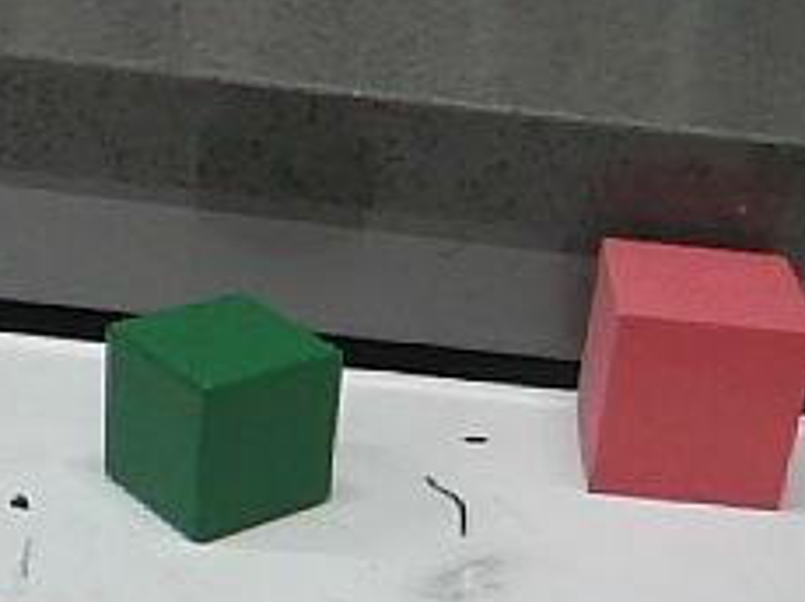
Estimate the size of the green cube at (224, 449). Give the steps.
Actual span ≈ 6.8 cm
Endpoints: (224, 299), (224, 533)
Apparent span = 533 − 299 = 234 px
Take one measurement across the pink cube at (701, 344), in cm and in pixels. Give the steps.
Actual span ≈ 7.9 cm
Endpoints: (684, 497), (713, 250)
Apparent span = √((713 − 684)² + (497 − 250)²) = 249 px
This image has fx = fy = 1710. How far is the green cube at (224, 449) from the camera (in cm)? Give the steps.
Distance = focal length × actual span ÷ apparent span = 1710 × 6.8 ÷ 234 = 49.7 cm
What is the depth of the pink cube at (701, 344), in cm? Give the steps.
Distance = focal length × actual span ÷ apparent span = 1710 × 7.9 ÷ 249 = 54.3 cm
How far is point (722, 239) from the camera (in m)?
0.56
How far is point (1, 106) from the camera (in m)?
0.55
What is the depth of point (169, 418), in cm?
46.5
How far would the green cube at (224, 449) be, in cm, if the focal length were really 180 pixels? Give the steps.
Distance = focal length × actual span ÷ apparent span = 180 × 6.8 ÷ 234 = 5.2 cm
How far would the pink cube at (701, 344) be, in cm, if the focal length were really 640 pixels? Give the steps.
Distance = focal length × actual span ÷ apparent span = 640 × 7.9 ÷ 249 = 20.3 cm
